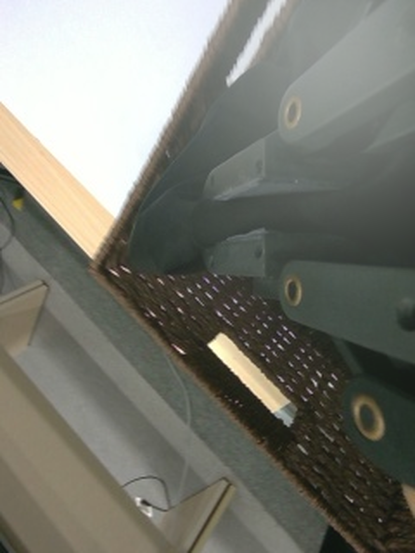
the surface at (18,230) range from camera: 1.70 m.
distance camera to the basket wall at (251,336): 0.29 m.
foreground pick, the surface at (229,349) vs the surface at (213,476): The surface at (229,349).
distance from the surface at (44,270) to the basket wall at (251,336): 1.62 m.
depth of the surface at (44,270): 1.71 m.
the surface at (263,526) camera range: 1.56 m.
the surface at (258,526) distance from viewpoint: 1.58 m.
